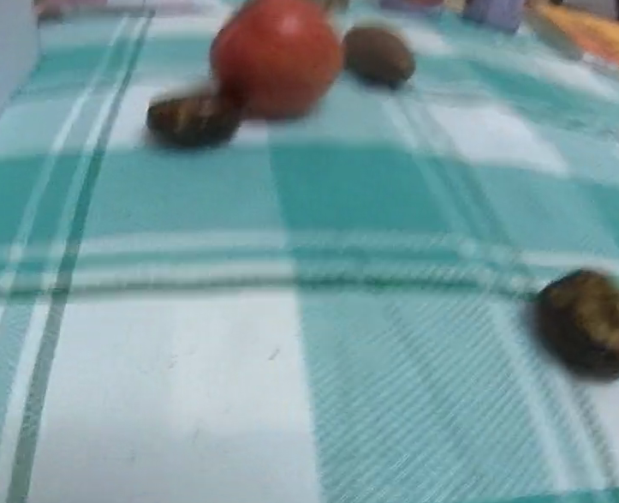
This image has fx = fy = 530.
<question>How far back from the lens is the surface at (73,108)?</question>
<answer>About 270mm.</answer>
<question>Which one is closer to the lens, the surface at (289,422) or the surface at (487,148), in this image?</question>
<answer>The surface at (289,422).</answer>
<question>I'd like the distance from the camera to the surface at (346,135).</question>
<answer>About 262mm.</answer>
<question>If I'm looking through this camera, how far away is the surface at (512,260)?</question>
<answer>About 204mm.</answer>
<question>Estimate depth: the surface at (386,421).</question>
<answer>About 139mm.</answer>
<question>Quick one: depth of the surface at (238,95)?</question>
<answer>About 249mm.</answer>
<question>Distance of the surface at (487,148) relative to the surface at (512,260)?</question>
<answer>About 97mm.</answer>
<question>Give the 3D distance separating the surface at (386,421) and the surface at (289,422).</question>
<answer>About 27mm.</answer>
